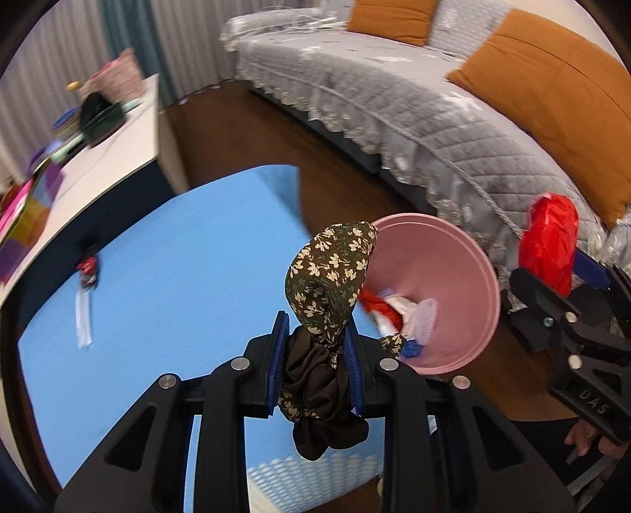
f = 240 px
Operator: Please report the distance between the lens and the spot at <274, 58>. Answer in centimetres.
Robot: 78.7 centimetres
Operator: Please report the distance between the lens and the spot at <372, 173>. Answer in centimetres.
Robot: 82.8 centimetres
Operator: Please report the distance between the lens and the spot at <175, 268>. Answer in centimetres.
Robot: 29.5 centimetres
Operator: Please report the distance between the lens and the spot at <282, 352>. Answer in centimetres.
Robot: 9.7 centimetres
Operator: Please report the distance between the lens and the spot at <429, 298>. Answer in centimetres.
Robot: 47.4 centimetres
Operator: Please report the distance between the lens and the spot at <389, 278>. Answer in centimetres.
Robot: 50.4 centimetres
